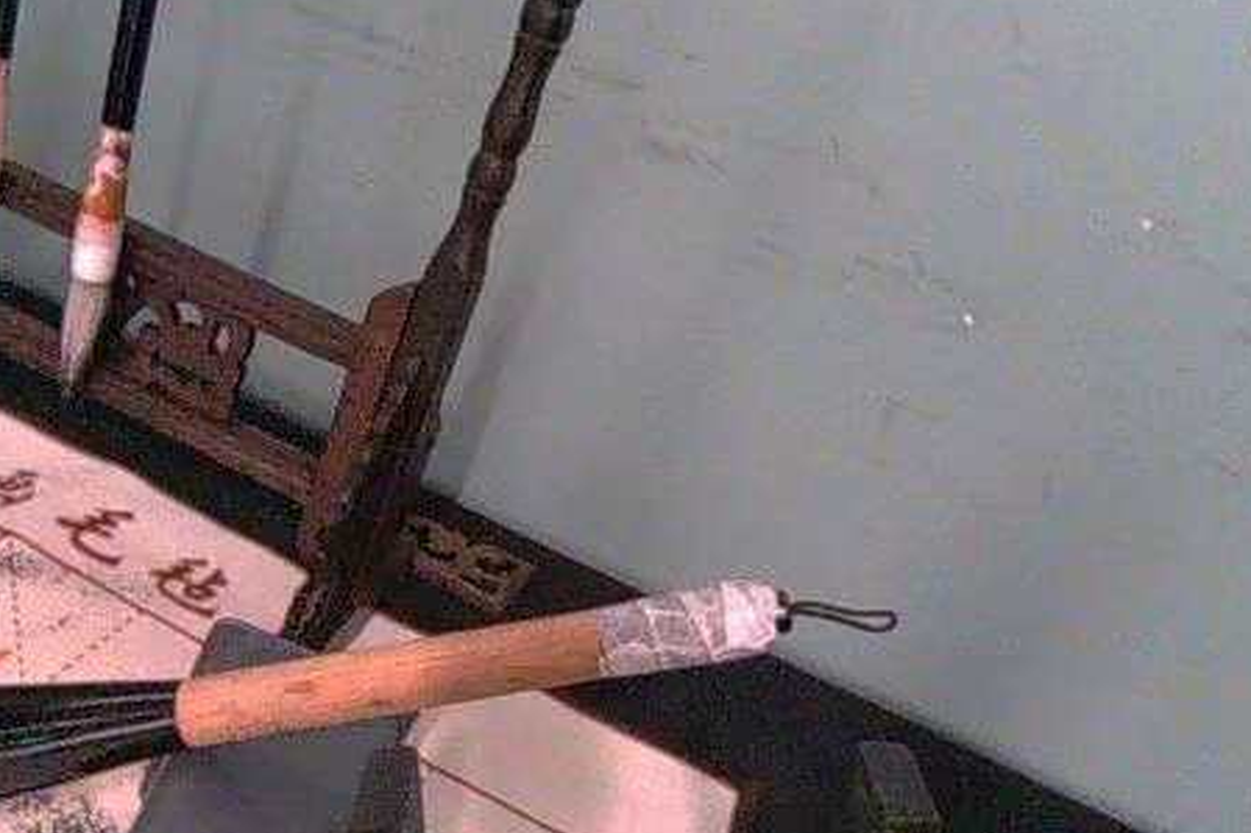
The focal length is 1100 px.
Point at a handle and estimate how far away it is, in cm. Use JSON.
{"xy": [717, 625], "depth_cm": 20.5}
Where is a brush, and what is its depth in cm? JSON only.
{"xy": [98, 238], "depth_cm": 30.4}
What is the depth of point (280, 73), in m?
0.42
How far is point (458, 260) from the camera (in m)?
0.29
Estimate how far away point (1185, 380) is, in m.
0.37
